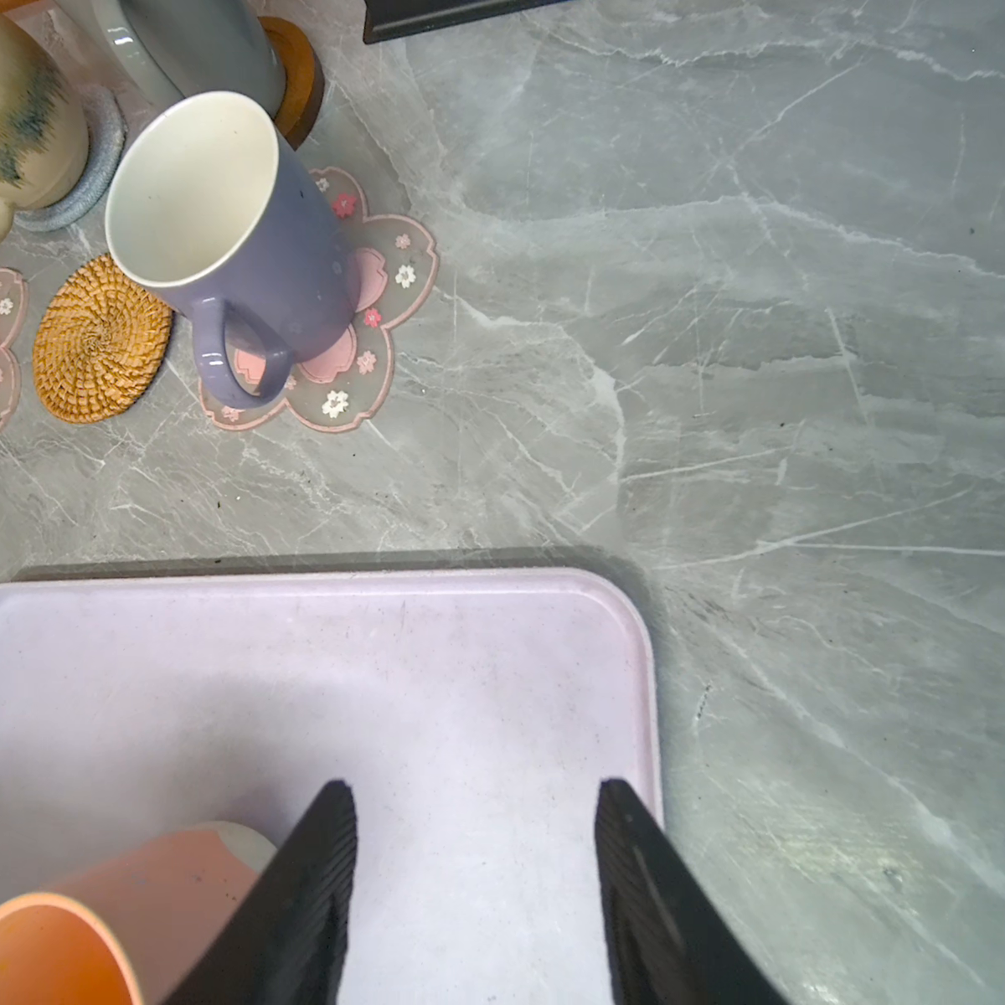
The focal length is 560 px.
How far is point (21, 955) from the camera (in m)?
0.20
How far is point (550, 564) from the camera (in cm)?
25.4
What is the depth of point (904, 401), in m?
0.23
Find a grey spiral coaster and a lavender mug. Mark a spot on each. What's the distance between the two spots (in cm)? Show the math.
Grey spiral coaster: at (105, 120), depth: about 39.4 cm
Lavender mug: at (222, 221), depth: about 28.8 cm
Gap in the image plane: about 17.2 cm
Depth gap = 39.4 - 28.8 = 10.6 cm
Distance = sqrt(gap in the image plane^2 + depth gap^2) = sqrt(17.2^2 + 10.6^2) = 20.2 cm
